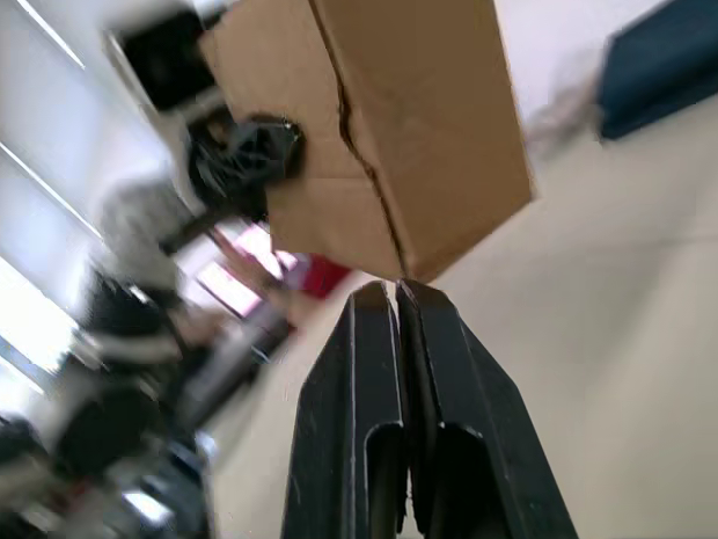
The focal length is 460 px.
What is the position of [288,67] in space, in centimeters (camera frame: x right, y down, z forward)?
(-2.3, -6.6, 14.8)

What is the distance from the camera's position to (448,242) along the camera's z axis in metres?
0.159

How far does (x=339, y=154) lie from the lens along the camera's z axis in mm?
152

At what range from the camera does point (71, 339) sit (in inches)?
11.44

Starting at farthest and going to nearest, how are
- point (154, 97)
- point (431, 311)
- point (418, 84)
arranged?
1. point (154, 97)
2. point (418, 84)
3. point (431, 311)

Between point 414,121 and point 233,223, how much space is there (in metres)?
0.135

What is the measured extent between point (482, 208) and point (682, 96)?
0.368 m

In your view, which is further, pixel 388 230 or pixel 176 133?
pixel 176 133

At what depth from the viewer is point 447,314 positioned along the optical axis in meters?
0.077

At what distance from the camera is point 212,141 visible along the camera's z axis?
8.64 inches

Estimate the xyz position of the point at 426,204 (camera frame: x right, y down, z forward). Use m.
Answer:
(0.023, -0.022, 0.151)

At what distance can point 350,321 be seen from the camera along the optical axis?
7.7cm

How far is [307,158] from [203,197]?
3.47 inches

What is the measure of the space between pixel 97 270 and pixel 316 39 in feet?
0.770

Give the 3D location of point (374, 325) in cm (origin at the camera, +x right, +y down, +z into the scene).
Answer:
(0.3, 0.9, 7.5)

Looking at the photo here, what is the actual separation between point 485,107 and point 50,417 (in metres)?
0.296

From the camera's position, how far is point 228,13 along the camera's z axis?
165mm

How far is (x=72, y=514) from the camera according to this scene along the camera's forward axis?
0.296 meters

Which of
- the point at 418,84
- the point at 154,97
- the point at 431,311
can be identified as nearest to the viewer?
the point at 431,311

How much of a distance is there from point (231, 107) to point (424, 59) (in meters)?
0.095

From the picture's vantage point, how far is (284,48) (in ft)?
0.475

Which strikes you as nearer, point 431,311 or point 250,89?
point 431,311

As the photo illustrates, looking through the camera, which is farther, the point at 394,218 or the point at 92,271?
the point at 92,271
